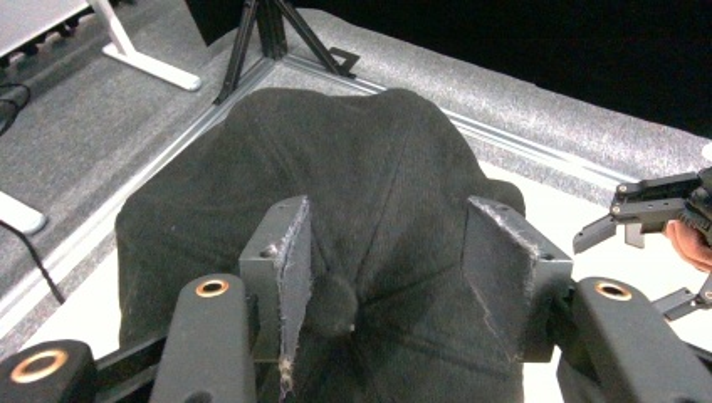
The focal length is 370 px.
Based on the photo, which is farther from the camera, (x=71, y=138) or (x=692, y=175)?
(x=71, y=138)

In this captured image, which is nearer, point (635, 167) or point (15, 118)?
point (635, 167)

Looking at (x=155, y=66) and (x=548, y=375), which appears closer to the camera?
(x=548, y=375)

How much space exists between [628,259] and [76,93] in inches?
72.66

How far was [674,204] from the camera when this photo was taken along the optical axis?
0.290 meters

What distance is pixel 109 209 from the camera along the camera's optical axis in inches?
46.08

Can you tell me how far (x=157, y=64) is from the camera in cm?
151.9

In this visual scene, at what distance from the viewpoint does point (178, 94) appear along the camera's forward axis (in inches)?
57.57

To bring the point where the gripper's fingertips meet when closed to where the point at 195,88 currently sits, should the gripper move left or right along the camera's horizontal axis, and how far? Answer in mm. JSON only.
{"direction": "left", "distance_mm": 658}

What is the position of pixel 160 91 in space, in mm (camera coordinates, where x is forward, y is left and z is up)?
(1468, 793, 447)

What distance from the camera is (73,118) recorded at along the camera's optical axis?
1.381 meters

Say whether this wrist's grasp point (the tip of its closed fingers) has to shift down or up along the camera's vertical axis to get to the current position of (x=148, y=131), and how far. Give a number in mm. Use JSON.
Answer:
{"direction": "up", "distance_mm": 269}

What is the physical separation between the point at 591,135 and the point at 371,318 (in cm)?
137.4

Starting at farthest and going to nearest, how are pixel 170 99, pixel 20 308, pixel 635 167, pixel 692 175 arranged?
pixel 170 99
pixel 635 167
pixel 20 308
pixel 692 175

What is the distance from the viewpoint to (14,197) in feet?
3.901

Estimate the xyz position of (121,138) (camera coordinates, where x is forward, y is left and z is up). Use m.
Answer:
(1.331, 0.862, 0.233)

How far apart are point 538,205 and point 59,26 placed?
2.146 meters

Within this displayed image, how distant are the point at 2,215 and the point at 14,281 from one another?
22.4 cm

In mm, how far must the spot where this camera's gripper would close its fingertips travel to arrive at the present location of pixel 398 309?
32

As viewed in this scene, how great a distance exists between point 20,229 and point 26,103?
0.650 meters

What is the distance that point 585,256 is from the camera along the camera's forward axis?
1.340 ft

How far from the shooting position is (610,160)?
116.6cm

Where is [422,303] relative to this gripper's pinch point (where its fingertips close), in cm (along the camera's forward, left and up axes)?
(1.1, -1.3, -2.7)

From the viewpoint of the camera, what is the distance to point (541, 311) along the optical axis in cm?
7.4

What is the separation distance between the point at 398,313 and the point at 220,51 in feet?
5.794

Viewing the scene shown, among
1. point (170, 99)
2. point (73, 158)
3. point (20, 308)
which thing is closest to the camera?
point (20, 308)

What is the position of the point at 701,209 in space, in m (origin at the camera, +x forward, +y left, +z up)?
(0.280, -0.267, -0.006)
